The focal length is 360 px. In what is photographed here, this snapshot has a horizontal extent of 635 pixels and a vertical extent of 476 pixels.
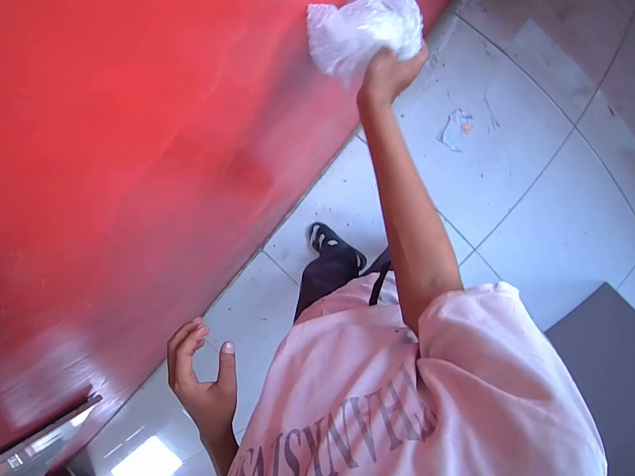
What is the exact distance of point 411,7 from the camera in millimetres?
382

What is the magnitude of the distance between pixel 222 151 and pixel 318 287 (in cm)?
39.7

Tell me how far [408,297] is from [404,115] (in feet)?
3.094

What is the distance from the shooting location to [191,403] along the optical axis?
341 millimetres

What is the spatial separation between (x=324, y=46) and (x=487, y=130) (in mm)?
940

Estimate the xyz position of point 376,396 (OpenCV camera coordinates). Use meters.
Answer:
(0.053, 0.127, 0.269)

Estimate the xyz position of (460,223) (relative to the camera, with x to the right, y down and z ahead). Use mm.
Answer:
(510, -44, 1198)

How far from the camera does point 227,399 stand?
351mm

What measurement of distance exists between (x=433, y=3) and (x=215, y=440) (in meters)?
1.143

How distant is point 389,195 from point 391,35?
0.193 m

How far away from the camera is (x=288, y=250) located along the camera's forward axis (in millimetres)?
1432

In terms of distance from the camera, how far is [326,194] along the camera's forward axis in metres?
1.314

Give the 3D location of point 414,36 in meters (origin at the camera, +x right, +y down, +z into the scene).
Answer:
(0.136, -0.248, 0.394)

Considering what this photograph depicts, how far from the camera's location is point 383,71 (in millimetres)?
398

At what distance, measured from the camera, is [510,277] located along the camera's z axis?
1.219m

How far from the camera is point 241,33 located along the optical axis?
12.94 inches

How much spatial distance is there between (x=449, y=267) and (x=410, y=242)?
0.051 metres

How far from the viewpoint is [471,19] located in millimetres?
990
